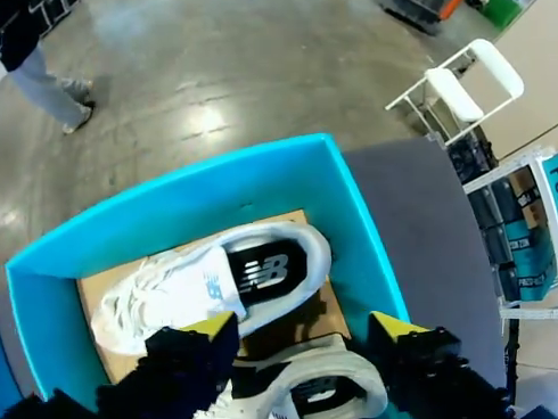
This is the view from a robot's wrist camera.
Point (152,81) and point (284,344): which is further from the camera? point (152,81)
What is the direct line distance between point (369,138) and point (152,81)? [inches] 59.5
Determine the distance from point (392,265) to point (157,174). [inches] 46.8
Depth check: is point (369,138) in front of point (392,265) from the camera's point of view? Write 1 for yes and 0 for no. 0
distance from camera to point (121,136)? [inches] 46.9
